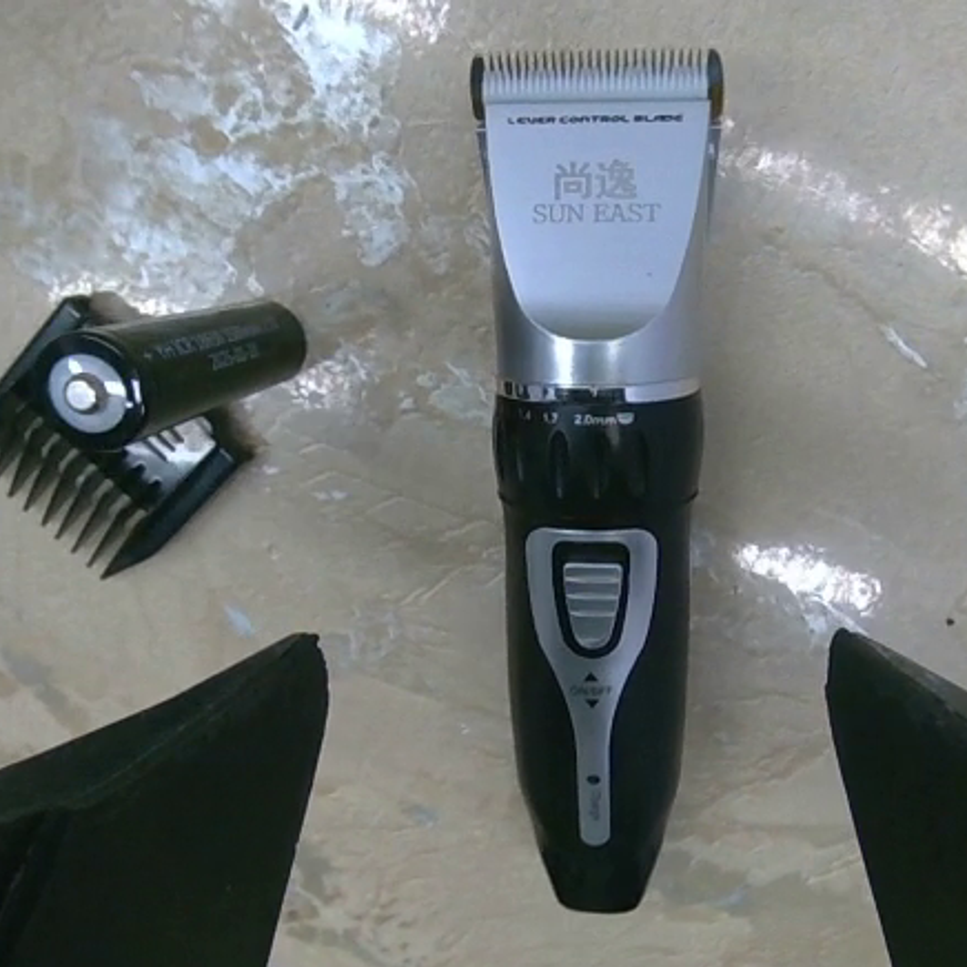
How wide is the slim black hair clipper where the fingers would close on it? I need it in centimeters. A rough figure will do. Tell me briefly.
4 centimetres or so.
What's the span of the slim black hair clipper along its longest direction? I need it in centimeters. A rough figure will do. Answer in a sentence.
It measures roughly 18 centimetres.
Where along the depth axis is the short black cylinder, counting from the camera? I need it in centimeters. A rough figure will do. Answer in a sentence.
That's 14 centimetres.
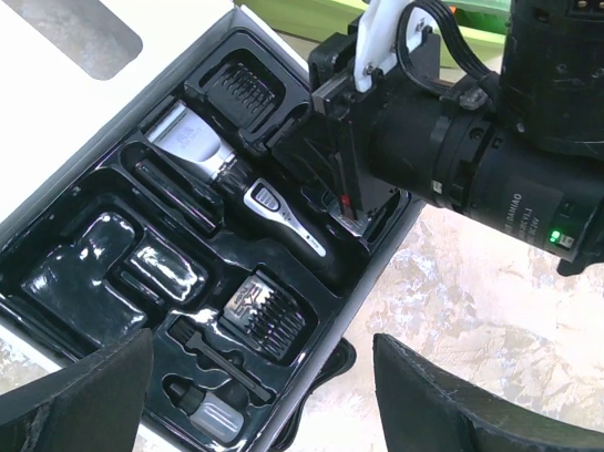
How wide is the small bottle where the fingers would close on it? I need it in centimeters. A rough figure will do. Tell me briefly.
2 centimetres or so.
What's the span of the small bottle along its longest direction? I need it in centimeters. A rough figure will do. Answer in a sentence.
It measures roughly 5 centimetres.
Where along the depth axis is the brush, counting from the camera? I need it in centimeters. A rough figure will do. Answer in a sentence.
That's 28 centimetres.
